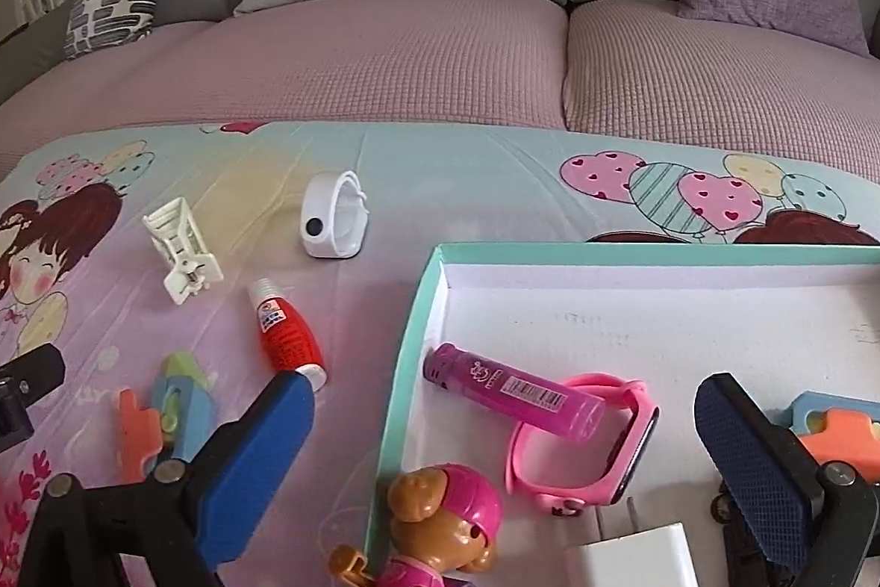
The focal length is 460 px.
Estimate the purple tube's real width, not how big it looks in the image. 19 millimeters.
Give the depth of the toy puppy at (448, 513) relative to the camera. 125 millimeters.
